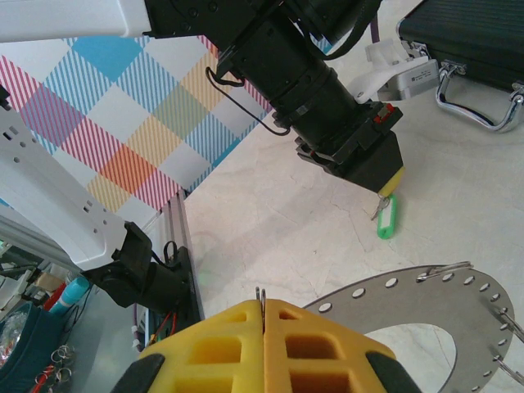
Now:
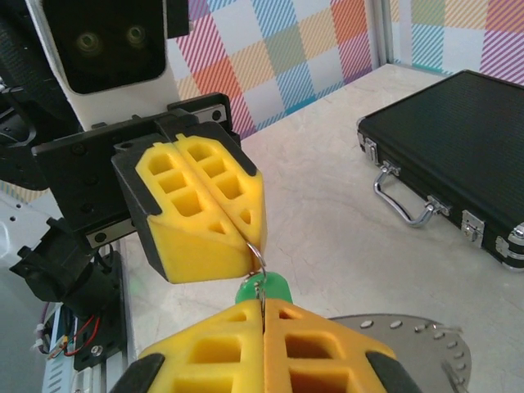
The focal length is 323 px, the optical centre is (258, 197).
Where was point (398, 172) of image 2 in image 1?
[463, 69]
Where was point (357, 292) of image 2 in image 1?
[434, 235]
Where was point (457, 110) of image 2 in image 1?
out of view
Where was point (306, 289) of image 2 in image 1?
[371, 244]
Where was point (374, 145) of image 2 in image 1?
[423, 47]
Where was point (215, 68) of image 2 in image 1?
hidden
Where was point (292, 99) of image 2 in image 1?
hidden
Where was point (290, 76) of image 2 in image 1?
hidden
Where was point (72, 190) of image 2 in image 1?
moved
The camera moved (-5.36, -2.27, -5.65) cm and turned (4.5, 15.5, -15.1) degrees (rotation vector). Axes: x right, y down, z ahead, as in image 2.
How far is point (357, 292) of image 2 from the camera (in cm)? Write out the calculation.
Same point in image 1: (434, 235)
Lens distortion: small
With the camera's turn undone = (434, 235) rotated by (-4.5, -15.5, 15.1) degrees = (319, 286)
Shift in x = 319 - 357 = -38 px
Pixels from centre = 319 - 258 = 61 px
Depth = (focal length × move right - pixels from centre × move ahead) / shift = (323 × (-5.36) - 61 × (-5.65)) / (-38) = (-1731.28 - (-344.65)) / (-38) = -1386.63 / (-38) = 36.5 cm
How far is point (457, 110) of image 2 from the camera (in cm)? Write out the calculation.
Same point in image 1: out of view, so can't triangulate
Depth ≈ 44.6 cm
